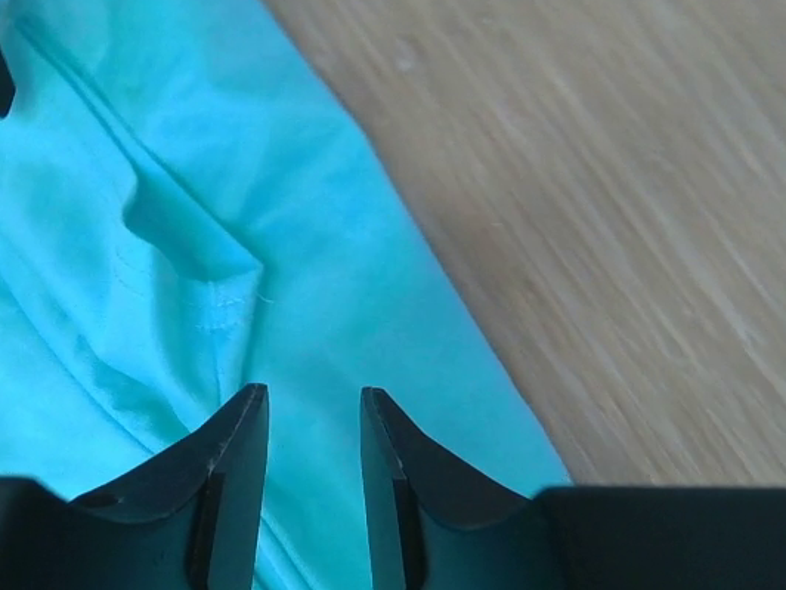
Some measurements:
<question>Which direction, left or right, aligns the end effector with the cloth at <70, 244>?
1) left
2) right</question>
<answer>1</answer>
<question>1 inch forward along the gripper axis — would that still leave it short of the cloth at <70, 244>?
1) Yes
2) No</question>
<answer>1</answer>
